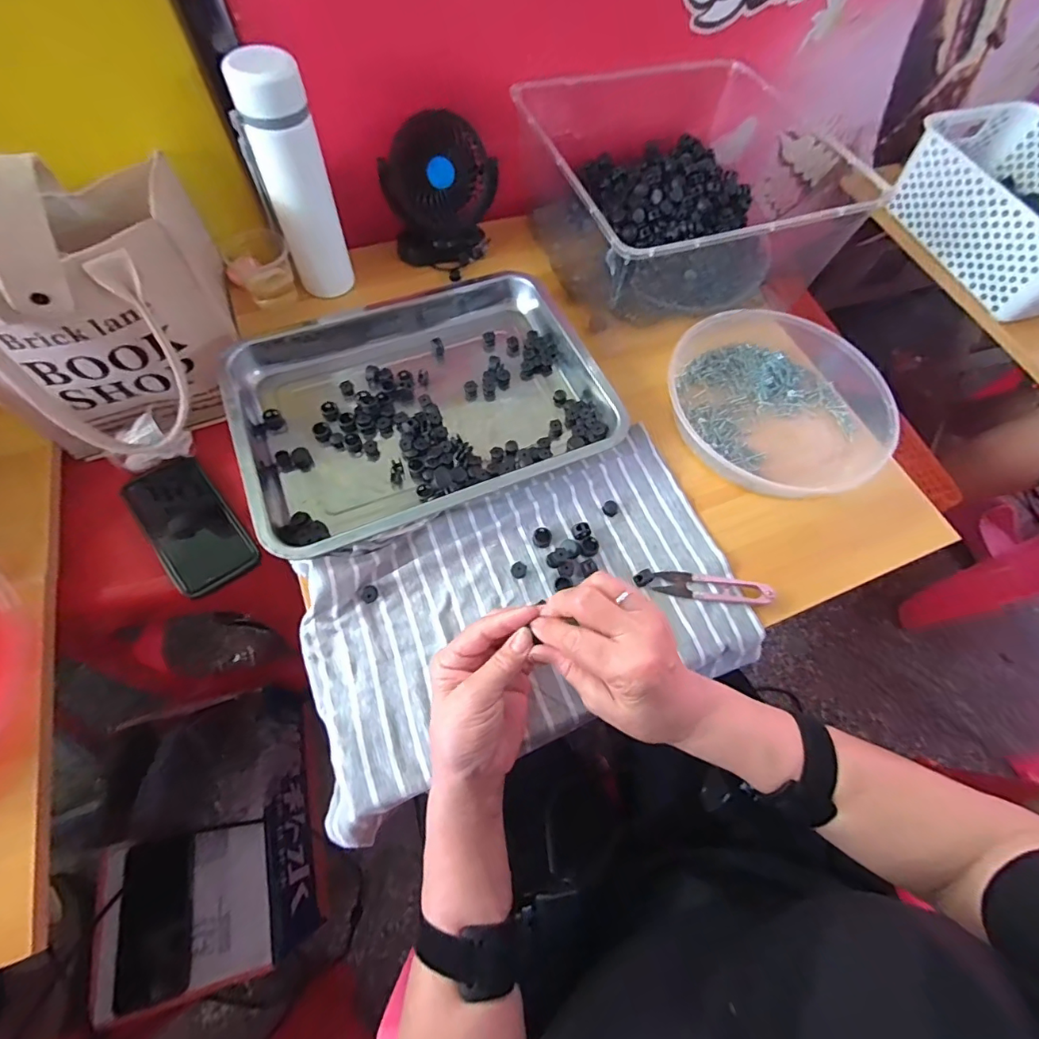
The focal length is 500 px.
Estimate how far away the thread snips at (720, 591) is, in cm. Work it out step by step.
Edge pixels: (652, 581), (774, 598)
True span ≈ 10.9 cm
Apparent span = √((774 − 652)² + (598 − 581)²) = 123 px
Depth = focal length × true span ÷ apparent span = 500 × 10.9 ÷ 123 = 44.3 cm
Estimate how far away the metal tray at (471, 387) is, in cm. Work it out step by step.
Edge pixels: (239, 470), (604, 374)
True span ≈ 38.3 cm
Apparent span = √((604 − 239)² + (470 − 374)²) = 377 px
Depth = focal length × true span ÷ apparent span = 500 × 38.3 ÷ 377 = 50.8 cm
